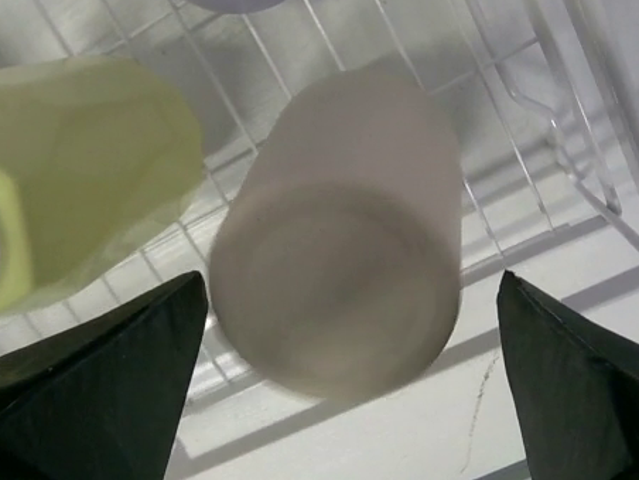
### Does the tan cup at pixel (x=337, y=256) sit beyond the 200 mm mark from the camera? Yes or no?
No.

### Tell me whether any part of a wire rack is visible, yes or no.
Yes, it is.

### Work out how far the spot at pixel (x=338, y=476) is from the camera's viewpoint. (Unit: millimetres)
Looks like 374 mm.

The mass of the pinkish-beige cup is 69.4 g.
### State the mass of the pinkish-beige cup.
The pinkish-beige cup has a mass of 69.4 g.

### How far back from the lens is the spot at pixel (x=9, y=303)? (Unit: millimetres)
169 mm from the camera.

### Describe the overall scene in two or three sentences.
A pinkish-beige cup lies upside down or on its side between two dark gripper fingers, with its round base toward the camera. A yellow-green cup is to its left, and a wire rack sits beneath them over a pale surface. Part of a purplish object shows at the top edge.

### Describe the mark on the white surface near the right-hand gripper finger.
It is a thin, dark, uneven scratch-like line.

